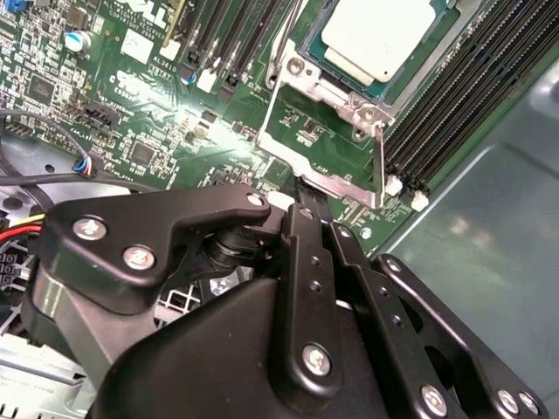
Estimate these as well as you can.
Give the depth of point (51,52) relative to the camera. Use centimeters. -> Point (51,52) sits about 17.0 centimeters away.
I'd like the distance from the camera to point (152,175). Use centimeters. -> About 20.6 centimeters.
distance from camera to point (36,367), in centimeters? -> It's about 17.2 centimeters away.
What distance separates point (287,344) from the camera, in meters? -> The camera is 0.065 meters from point (287,344).
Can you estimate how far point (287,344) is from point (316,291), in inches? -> It comes to 0.8 inches.
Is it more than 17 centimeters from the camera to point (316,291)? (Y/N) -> N
